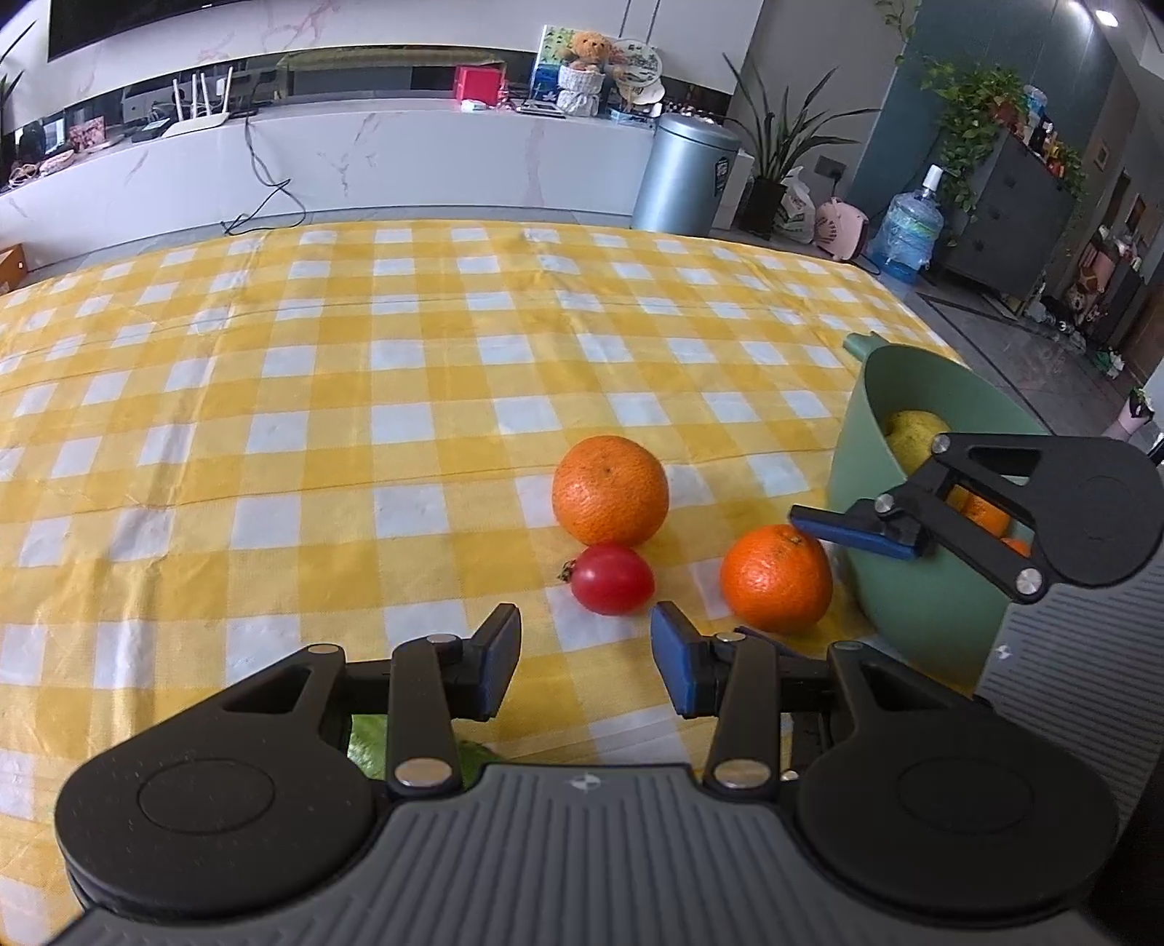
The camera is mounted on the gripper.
Query: As the camera sees it, on which side, right or left, is the tomato at pixel (x=609, y=578) free to be touched without a sideways swipe also catching the yellow-green fruit at pixel (x=912, y=436)?
Result: left
Query: Which way should the wrist shift in the image, right or left, to go from hovering above the yellow-green fruit at pixel (x=912, y=436) to hovering above the tomato at pixel (x=609, y=578)?
Result: left
Query: If someone blew on the green bowl at pixel (x=925, y=590) from the side facing the middle of the photo, which way would it drift in the image, right or left?
Result: right
